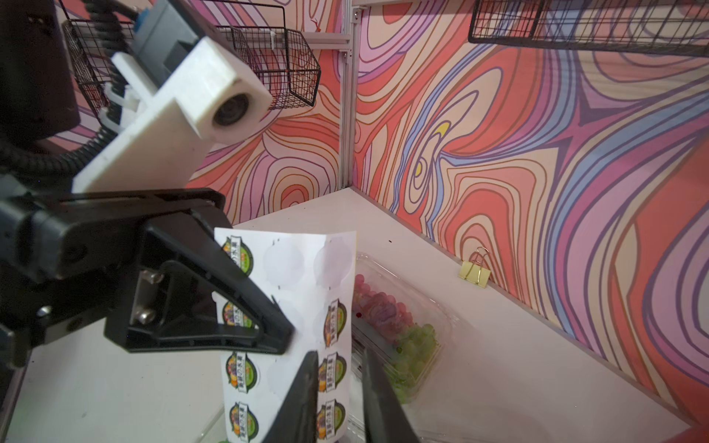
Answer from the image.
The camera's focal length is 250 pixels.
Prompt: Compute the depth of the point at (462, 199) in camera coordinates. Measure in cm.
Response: 54.1

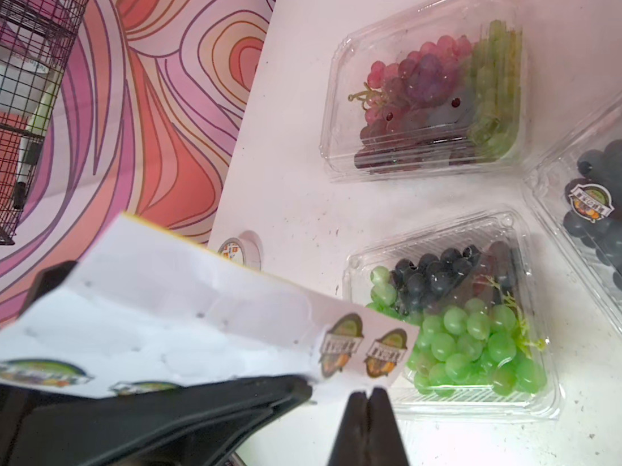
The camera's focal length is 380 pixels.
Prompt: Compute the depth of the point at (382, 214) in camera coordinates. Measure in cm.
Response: 42.3

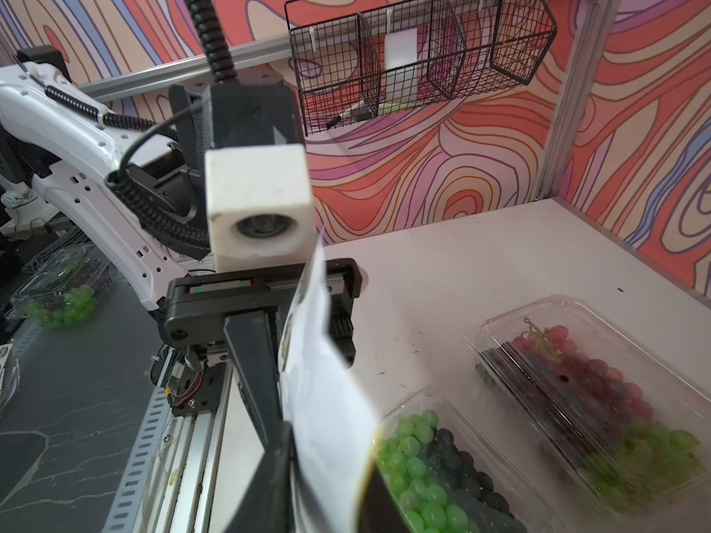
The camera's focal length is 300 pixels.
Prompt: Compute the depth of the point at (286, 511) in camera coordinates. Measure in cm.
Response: 6.6

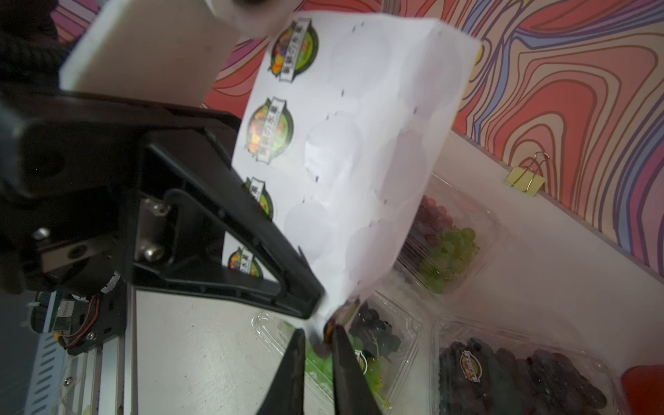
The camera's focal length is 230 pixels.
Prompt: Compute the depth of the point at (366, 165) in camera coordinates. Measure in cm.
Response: 7.8

